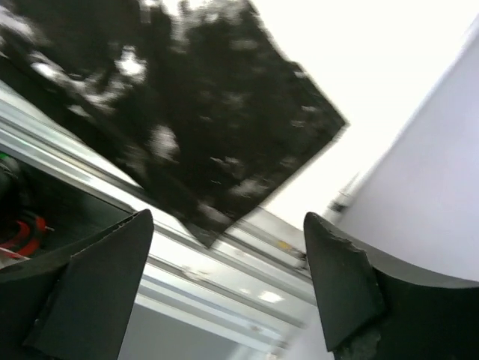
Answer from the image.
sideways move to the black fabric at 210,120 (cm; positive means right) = -1.6
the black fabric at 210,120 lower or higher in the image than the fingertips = higher
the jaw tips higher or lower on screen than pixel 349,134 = lower
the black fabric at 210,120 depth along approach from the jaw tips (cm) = 9.4
